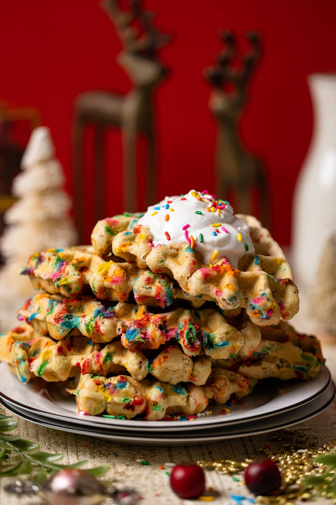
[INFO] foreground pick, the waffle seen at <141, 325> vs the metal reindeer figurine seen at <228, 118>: waffle
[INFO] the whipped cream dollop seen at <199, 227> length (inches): 2.4
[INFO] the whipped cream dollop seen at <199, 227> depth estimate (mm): 508
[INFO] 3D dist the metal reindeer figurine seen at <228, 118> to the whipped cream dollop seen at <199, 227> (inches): 15.2
